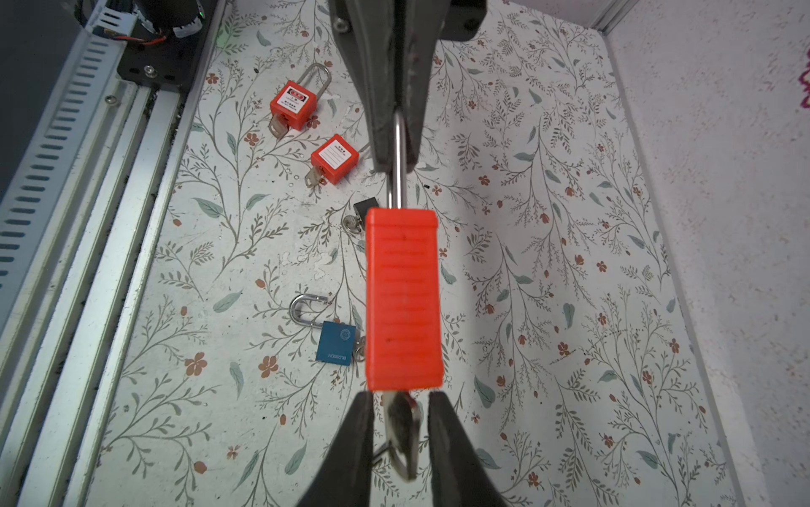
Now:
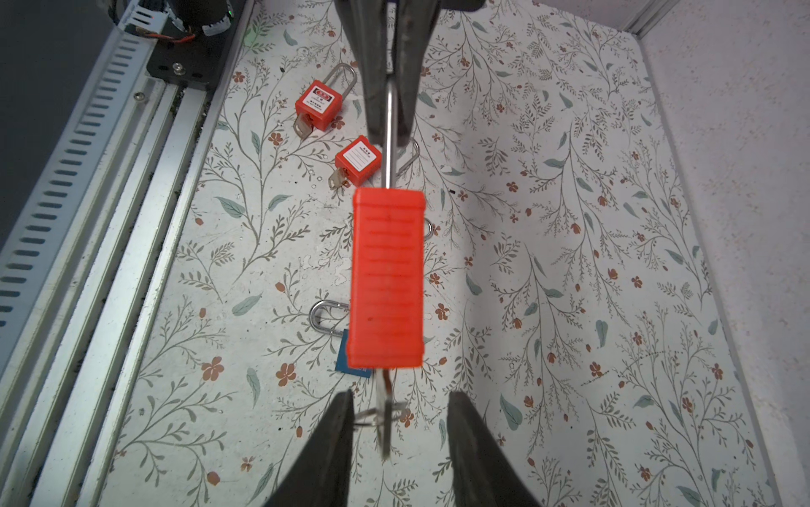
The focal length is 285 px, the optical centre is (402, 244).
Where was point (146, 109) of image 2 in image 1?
[118, 112]
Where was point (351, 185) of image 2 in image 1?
[328, 183]
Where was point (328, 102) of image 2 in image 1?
[302, 102]
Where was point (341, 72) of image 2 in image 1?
[315, 72]
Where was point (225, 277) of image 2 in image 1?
[205, 276]
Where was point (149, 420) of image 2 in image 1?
[134, 416]
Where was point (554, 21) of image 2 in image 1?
[524, 19]
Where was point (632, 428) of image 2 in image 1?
[596, 401]
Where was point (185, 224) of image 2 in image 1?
[163, 225]
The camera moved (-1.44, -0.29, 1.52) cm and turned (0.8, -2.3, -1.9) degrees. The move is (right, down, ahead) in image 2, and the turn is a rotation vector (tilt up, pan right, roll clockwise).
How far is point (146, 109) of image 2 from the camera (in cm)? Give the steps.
Match in image 1: (118, 112)
Lens distortion: small, but non-square pixels can throw off triangulation
Depth by eye ≈ 31.0 cm
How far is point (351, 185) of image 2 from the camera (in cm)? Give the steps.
Match in image 1: (328, 183)
Lens distortion: small
With the camera's turn undone = (328, 183) rotated by (-0.8, 2.3, 1.9) degrees = (342, 186)
Disparity in x = 342 - 351 = -9 px, too small to triangulate
Depth by eye ≈ 34.1 cm
